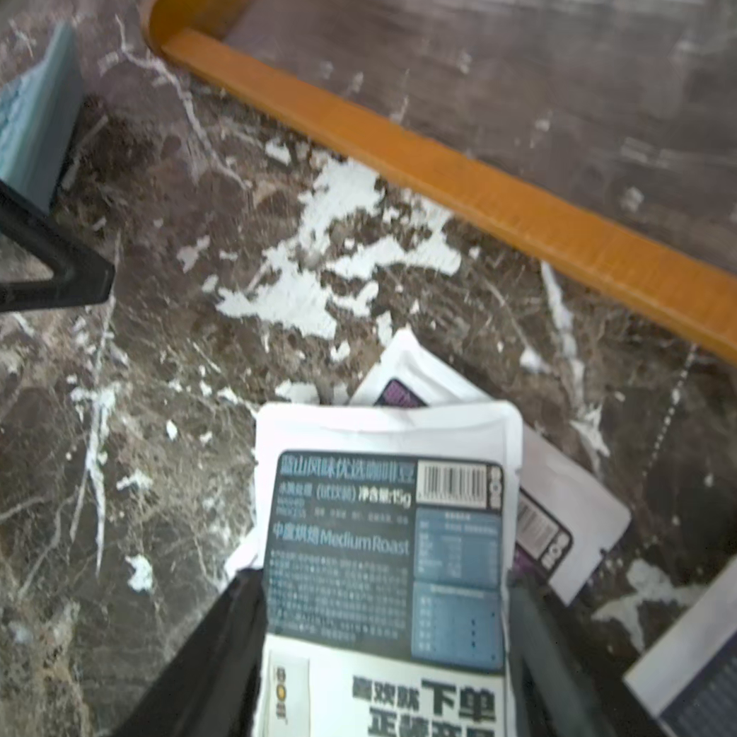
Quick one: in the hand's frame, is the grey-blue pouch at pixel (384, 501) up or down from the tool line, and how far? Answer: It's 2.8 cm down in the gripper's frame.
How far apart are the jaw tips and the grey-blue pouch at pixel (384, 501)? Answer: My estimate: 5.9 cm.
